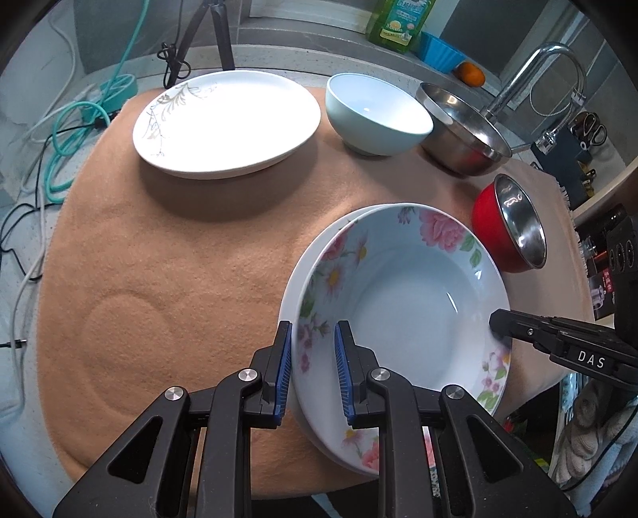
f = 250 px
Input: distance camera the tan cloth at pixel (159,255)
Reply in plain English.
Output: It's roughly 0.15m from the lens.
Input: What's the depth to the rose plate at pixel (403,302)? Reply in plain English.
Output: The camera is 0.17m from the rose plate at pixel (403,302).
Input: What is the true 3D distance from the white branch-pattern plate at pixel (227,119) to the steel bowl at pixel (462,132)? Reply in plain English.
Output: That's roughly 0.24m.
